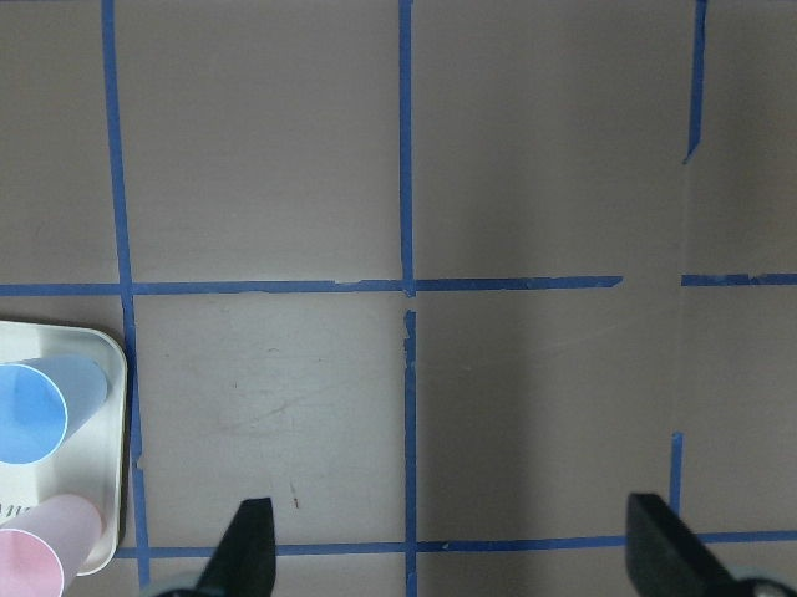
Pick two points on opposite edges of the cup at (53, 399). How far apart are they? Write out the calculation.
Physical size ≈ 7.3 cm
Edges: (53, 357), (53, 453)
Size in the image = 453 - 357 = 96 px
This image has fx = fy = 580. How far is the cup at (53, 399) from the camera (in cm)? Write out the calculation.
Distance from the camera = focal length · physical size / size in the image = 580 · 7.3 / 96 = 44.1 cm
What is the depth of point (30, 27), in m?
0.46
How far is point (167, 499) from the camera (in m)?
0.51
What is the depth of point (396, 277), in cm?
49.5
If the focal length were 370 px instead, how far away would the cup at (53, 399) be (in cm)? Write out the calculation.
Distance from the camera = focal length · physical size / size in the image = 370 · 7.3 / 96 = 28.1 cm
